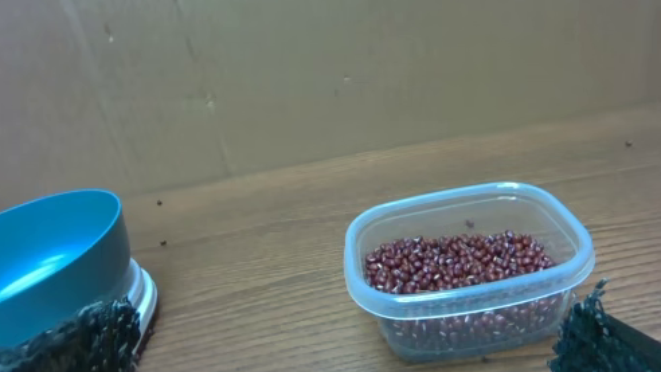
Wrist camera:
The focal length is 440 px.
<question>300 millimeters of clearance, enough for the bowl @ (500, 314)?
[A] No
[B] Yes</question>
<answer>B</answer>
